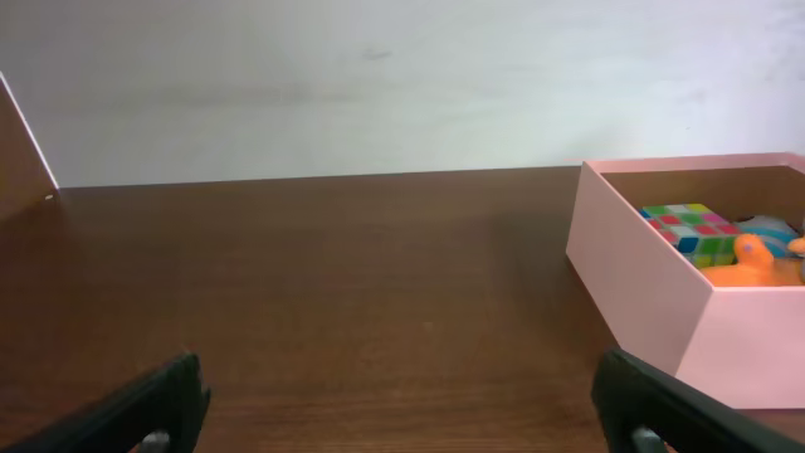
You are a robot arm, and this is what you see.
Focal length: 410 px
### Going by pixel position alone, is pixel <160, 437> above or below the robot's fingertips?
below

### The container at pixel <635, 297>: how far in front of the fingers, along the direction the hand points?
16 cm

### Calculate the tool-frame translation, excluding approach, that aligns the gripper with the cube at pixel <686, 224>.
24 cm to the right, 8 cm down

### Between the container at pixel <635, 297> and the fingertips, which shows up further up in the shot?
the container at pixel <635, 297>

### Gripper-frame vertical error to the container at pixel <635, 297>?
10 cm down

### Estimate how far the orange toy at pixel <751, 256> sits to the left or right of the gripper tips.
25 cm to the right

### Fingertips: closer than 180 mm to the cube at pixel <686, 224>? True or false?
false

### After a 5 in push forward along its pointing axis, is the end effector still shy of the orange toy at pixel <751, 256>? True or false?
true

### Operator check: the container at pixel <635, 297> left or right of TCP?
right

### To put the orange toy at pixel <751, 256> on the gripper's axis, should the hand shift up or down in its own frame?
down

